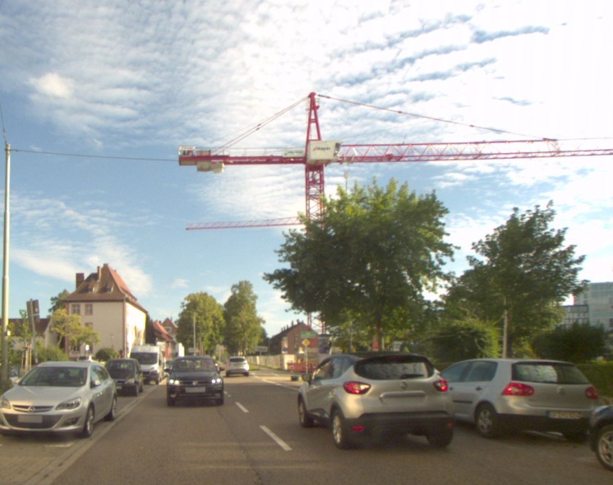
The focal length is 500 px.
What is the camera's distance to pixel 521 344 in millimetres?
45260

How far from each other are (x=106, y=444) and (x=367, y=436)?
5.10 metres

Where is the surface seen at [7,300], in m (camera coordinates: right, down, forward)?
(-12.07, 2.01, 18.12)

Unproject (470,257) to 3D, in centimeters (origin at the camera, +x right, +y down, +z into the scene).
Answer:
(527, 72, 1930)

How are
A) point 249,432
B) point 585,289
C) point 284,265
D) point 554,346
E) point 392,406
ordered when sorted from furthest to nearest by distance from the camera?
point 284,265
point 554,346
point 585,289
point 249,432
point 392,406

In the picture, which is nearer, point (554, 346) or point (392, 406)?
point (392, 406)

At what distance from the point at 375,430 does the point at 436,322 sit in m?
21.6

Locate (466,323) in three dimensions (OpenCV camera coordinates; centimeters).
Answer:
(869, 479, 3118)

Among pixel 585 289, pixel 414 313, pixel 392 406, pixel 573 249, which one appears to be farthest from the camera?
pixel 414 313

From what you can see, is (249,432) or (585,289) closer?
(249,432)

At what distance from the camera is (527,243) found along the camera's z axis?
55.5 feet

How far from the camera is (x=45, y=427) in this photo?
749cm

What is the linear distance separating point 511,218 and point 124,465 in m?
15.2

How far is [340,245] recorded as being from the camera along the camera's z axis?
28789 mm

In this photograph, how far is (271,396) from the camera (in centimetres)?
1788

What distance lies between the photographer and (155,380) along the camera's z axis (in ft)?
92.1

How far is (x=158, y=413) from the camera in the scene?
13.7 m

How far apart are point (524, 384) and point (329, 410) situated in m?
3.25

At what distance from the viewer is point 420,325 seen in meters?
28.3

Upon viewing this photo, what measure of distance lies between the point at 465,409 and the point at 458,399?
15 cm

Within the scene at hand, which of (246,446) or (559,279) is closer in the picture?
(246,446)

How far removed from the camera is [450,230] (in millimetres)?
29440

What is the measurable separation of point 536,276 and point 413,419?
11241mm
